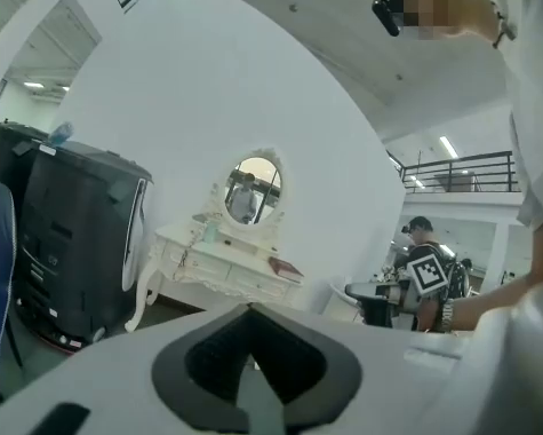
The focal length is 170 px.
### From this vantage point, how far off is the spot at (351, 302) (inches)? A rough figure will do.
47 in from the camera.

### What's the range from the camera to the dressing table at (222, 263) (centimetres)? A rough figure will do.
Approximately 95 cm.

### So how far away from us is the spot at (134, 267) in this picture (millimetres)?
Somewhere near 914 mm.

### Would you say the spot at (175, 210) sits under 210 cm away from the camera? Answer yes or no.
yes

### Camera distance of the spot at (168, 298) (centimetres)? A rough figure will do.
Maybe 124 cm.

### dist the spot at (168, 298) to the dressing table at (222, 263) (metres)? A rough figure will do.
~0.79 m

